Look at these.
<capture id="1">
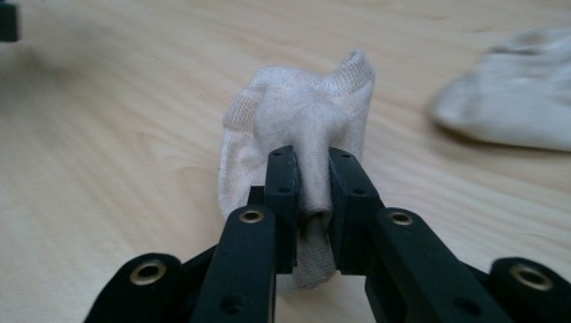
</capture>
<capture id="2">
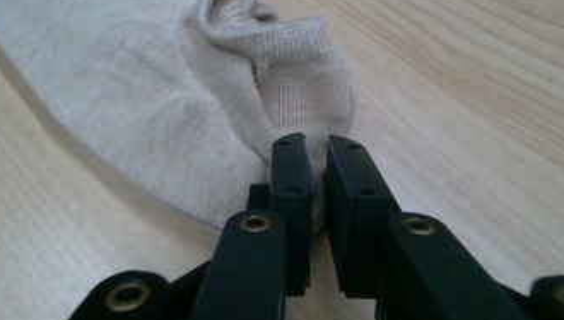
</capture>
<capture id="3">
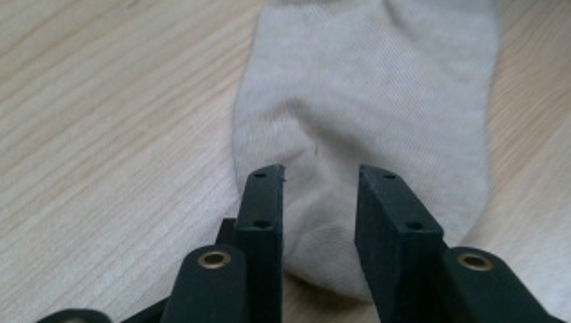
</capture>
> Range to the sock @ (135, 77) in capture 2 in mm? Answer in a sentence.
The camera is 116 mm from the sock @ (135, 77) in capture 2.
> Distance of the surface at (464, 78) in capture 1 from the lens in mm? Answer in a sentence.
It's 177 mm away.
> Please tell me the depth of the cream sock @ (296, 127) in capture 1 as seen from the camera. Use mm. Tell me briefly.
103 mm or so.
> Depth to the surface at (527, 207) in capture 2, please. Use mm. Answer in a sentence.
The depth is 114 mm.
